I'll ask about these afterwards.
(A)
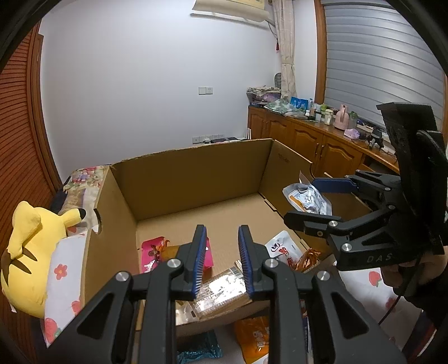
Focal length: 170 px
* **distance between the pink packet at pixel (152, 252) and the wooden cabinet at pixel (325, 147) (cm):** 137.6
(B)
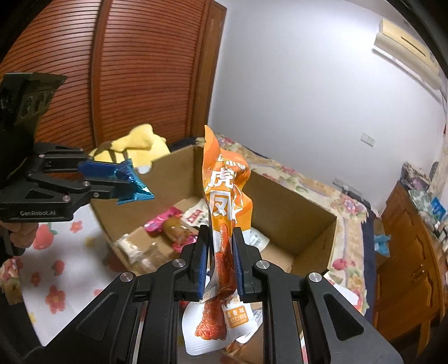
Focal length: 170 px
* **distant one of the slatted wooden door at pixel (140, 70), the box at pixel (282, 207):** slatted wooden door
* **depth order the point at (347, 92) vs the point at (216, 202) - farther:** point at (347, 92)
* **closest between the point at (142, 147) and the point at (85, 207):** point at (85, 207)
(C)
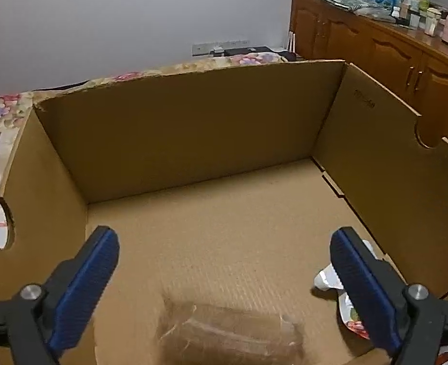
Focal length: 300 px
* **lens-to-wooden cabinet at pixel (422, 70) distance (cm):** 103.4
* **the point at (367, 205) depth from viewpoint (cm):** 25.9
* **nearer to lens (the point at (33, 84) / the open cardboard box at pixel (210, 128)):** open cardboard box at pixel (210, 128)
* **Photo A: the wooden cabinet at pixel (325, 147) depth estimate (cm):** 116.9
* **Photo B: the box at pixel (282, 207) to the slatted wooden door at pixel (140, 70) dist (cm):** 90.0
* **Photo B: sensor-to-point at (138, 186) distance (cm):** 16.2
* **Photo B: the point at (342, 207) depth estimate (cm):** 90.6
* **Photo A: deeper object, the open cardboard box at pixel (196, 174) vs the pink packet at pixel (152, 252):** open cardboard box
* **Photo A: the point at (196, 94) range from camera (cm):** 165.4
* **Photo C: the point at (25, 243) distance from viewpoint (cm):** 14.0
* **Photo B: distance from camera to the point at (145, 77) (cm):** 71.9
